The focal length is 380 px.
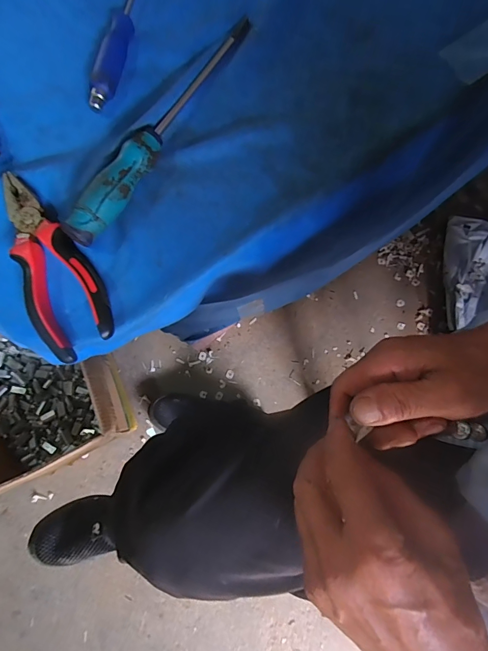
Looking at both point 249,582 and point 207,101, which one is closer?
point 249,582

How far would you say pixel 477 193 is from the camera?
900mm

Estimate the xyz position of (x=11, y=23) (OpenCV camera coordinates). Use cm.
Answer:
(-21.9, -28.4, 35.7)

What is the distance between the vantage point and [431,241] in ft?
3.051

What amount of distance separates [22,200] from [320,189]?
0.241 m

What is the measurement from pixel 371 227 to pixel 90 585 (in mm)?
937

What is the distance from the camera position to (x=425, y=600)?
189 millimetres

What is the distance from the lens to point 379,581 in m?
0.188

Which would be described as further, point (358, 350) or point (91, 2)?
point (358, 350)

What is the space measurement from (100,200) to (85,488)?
31.70 inches

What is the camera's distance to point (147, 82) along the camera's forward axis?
337mm

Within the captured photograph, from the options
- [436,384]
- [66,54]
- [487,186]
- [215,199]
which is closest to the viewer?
[436,384]

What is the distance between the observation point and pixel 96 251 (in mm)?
305

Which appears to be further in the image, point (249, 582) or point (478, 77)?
point (478, 77)

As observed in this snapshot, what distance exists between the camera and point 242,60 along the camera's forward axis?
0.332 meters

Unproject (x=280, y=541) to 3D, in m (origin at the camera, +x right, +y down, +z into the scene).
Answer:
(0.026, 0.157, 0.274)

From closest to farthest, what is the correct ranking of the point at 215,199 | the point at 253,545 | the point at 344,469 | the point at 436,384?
the point at 344,469 → the point at 436,384 → the point at 253,545 → the point at 215,199

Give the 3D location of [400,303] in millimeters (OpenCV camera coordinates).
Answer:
(380, -53, 922)

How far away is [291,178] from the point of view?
312mm

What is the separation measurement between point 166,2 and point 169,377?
2.357 ft

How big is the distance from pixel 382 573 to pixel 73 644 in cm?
95.1

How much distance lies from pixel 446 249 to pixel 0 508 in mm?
1220

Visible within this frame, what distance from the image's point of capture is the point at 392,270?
941 millimetres
